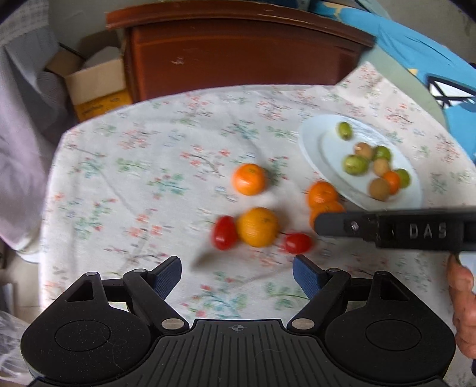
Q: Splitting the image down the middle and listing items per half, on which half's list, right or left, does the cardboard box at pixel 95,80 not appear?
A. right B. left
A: A. right
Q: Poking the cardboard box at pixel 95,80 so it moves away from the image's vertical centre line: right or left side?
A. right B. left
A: A. right
